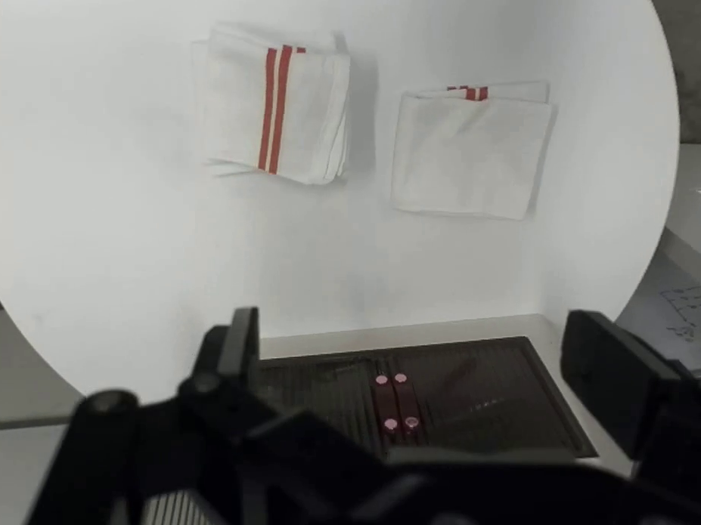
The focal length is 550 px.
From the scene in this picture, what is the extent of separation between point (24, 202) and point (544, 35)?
660mm

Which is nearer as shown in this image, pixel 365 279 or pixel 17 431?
pixel 365 279

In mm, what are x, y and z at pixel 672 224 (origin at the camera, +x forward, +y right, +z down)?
(1101, 605, -71)

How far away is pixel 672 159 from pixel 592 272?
174 mm

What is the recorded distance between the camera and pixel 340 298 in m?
0.794

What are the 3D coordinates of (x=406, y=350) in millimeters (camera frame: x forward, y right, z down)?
(784, 77, 123)

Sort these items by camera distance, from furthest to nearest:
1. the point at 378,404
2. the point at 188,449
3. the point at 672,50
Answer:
the point at 672,50
the point at 378,404
the point at 188,449

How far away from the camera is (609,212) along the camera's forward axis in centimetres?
75.7

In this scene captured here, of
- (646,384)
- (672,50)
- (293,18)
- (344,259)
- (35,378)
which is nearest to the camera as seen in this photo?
(646,384)

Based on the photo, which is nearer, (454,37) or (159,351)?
(454,37)

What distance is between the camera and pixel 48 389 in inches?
49.88

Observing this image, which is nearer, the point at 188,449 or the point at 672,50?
the point at 188,449

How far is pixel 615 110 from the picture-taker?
0.688 metres

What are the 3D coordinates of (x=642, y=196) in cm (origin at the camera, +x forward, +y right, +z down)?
(75.2, 37.5, -8.6)

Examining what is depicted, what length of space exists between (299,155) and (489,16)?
254mm

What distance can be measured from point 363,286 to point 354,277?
20mm

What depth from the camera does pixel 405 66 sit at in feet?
2.086

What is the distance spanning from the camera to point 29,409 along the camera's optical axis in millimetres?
1205

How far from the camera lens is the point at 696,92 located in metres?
1.525

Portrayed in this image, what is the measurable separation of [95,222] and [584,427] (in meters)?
0.647

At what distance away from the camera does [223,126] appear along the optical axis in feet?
2.022

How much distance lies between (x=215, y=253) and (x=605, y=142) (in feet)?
1.682

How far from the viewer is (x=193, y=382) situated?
11.3 centimetres
